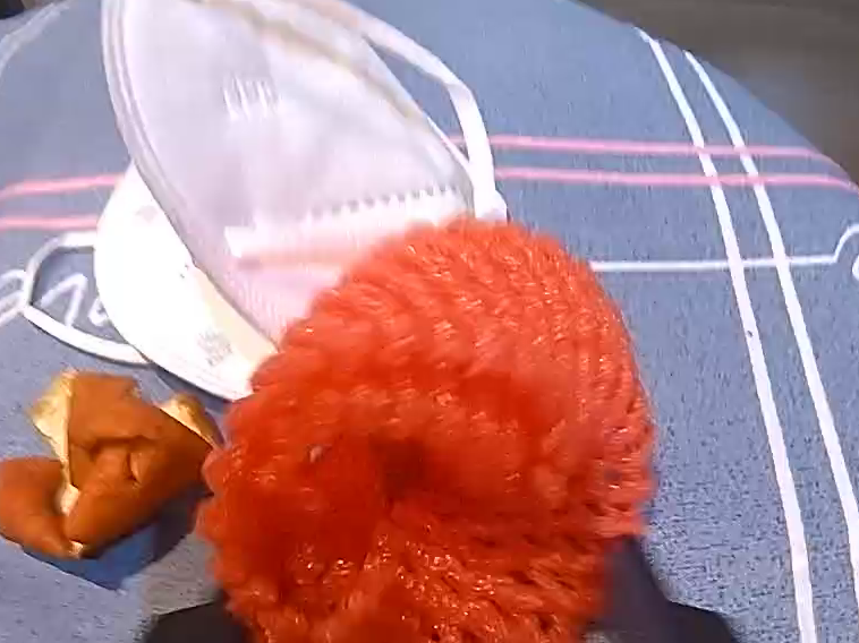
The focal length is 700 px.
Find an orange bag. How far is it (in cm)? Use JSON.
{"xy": [431, 471], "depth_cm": 8.9}
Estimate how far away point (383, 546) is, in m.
0.094
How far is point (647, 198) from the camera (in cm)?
18.6
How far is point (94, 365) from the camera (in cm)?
17.3
